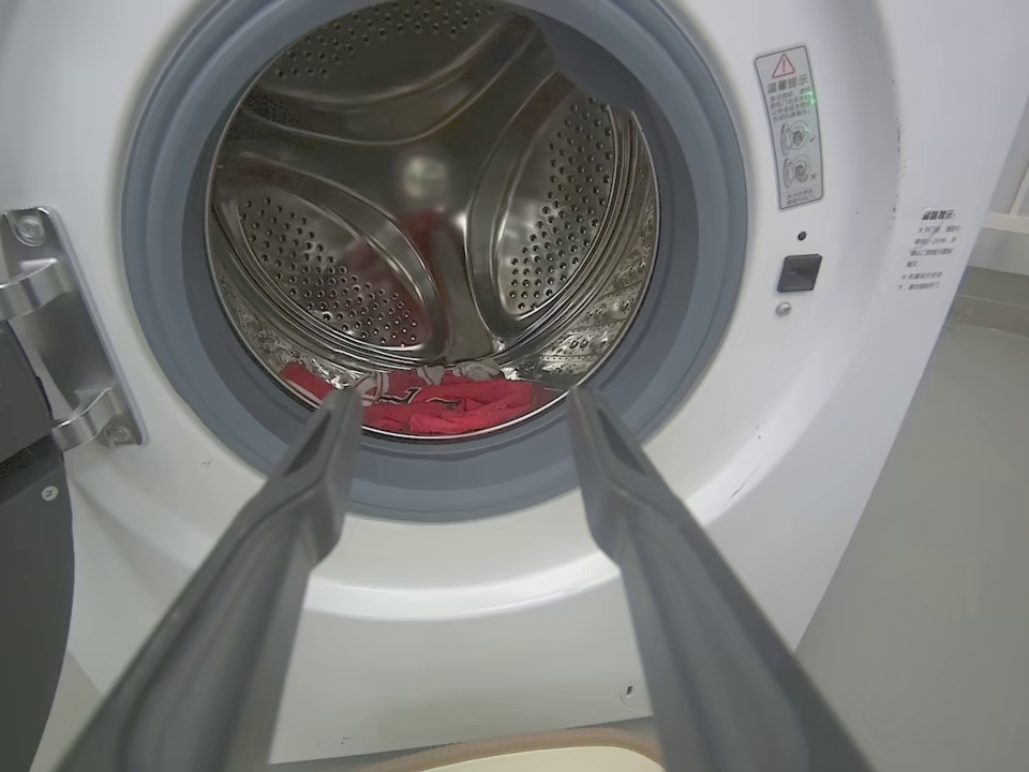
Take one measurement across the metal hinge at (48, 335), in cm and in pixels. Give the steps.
True size ≈ 12.1 cm
Edge pixels: (2, 215), (89, 441)
Size in pixels = √((89 - 2)² + (441 - 215)²) = 242 px
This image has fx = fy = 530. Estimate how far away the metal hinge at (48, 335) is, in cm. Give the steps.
Depth = focal length × true size / size in pixels = 530 × 12.1 / 242 = 26.5 cm
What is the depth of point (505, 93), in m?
0.600
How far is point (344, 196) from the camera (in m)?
0.631
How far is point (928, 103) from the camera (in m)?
0.253
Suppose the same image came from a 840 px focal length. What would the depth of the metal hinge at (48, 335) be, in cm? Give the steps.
Depth = focal length × true size / size in pixels = 840 × 12.1 / 242 = 42.0 cm
